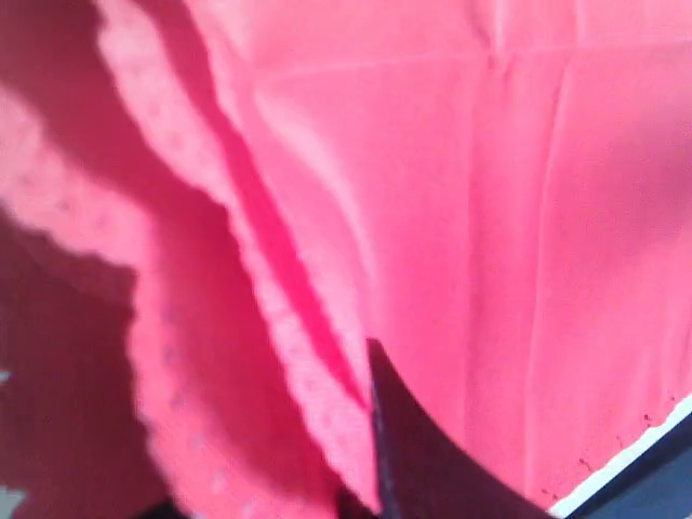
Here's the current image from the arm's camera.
Tell which is farther away: pixel (399, 119) or pixel (593, 172).
Answer:
My answer is pixel (593, 172).
In this image, is pixel (545, 96) over 90 mm away from the camera? True or false?
Answer:
true
Which is nearer in depth, pixel (508, 180) or pixel (325, 130)?
Answer:
Pixel (325, 130) sits closer.
what depth is pixel (637, 181) at
(in mm) A rough figure will do.
Answer:
Somewhere near 277 mm.
Pixel (508, 180) to pixel (545, 96), how far? (in mm) A rough figure will do.
Answer:
Best guess: 35 mm.
Give me the direct distance from pixel (413, 235) to pixel (593, 172). (in mm) A rough figure will do.
Answer:
roughly 111 mm
